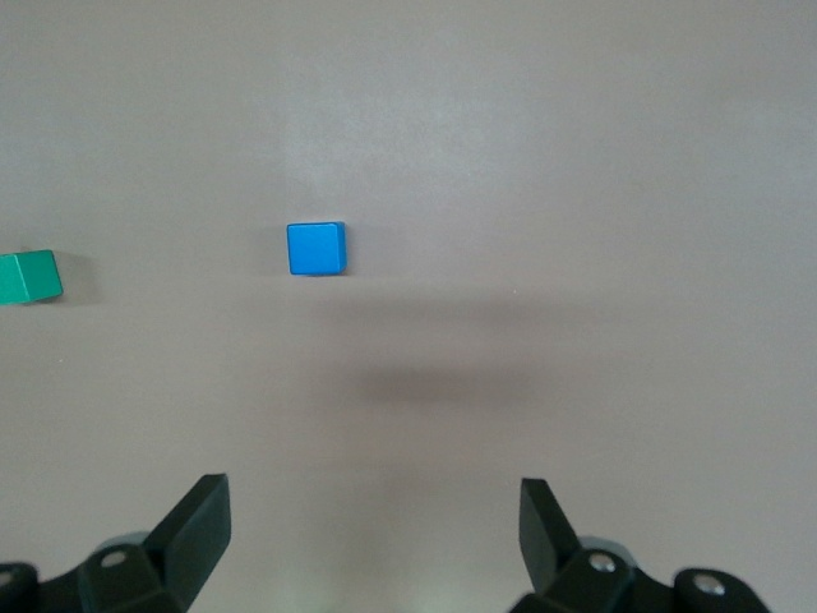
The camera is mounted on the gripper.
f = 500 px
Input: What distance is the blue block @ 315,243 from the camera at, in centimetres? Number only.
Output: 48.4
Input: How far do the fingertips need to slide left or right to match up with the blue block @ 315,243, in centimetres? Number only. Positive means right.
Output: -8.0
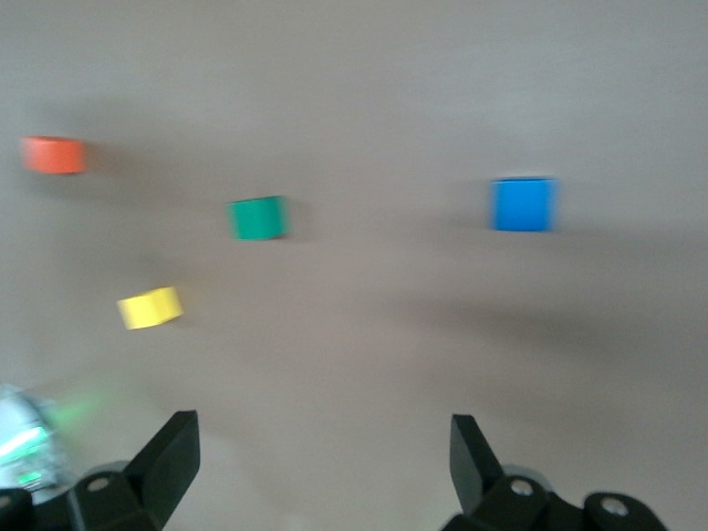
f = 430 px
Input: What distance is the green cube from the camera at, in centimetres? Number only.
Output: 52.8
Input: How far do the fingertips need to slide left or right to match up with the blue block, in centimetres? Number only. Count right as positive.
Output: 17.3
